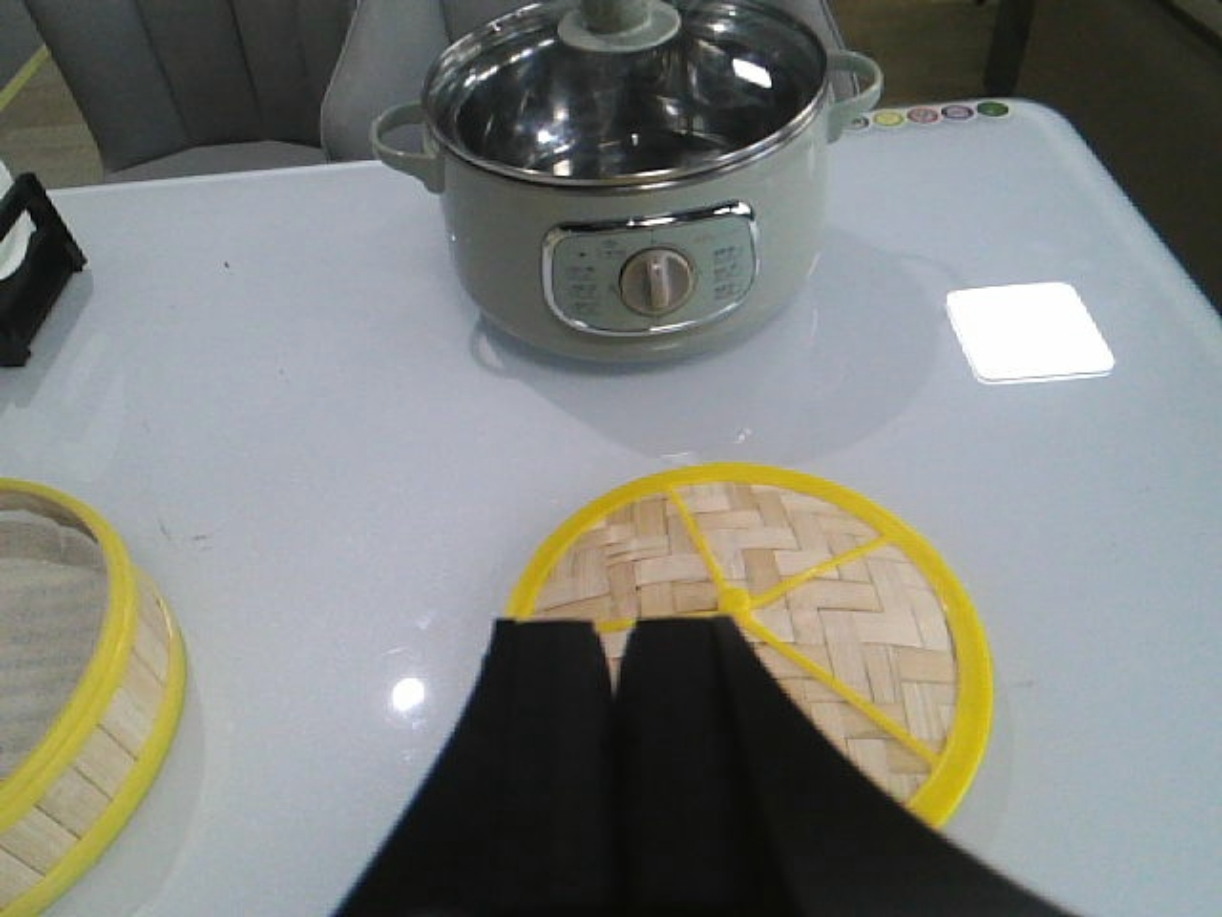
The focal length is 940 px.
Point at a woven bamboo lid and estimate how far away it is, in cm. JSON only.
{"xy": [846, 602], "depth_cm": 42.7}
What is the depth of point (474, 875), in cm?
7.1
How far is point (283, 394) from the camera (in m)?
0.603
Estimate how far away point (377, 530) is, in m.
0.520
